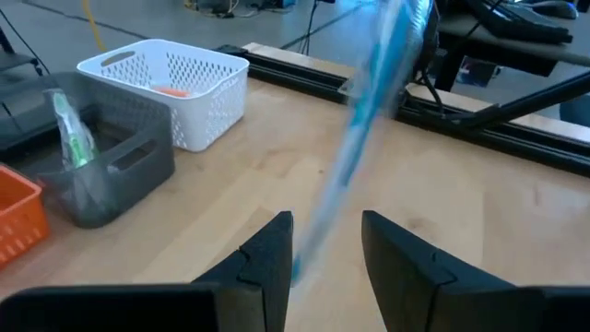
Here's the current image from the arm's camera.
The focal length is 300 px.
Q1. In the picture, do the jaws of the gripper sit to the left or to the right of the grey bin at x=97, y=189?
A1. right

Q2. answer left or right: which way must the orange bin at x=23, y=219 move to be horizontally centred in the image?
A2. right

